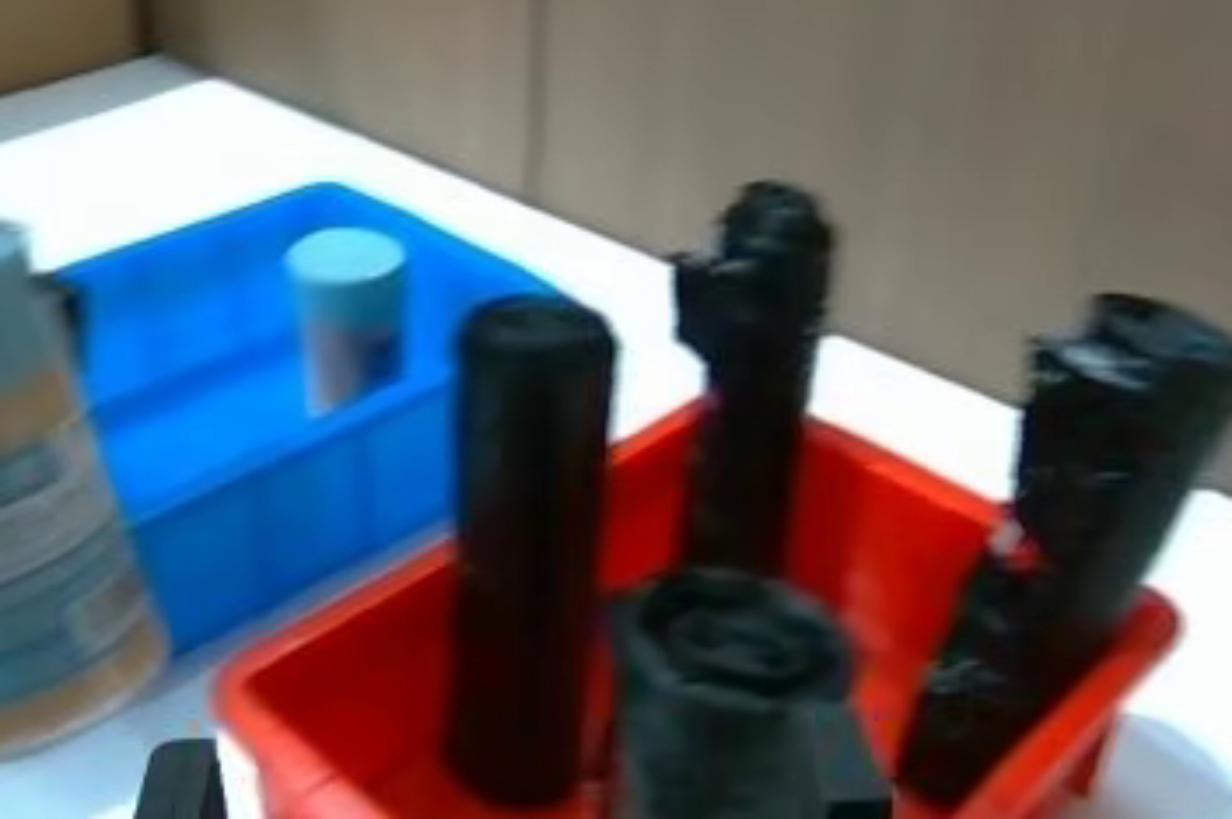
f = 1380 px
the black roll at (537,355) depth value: 0.356 m
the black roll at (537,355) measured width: 0.039 m
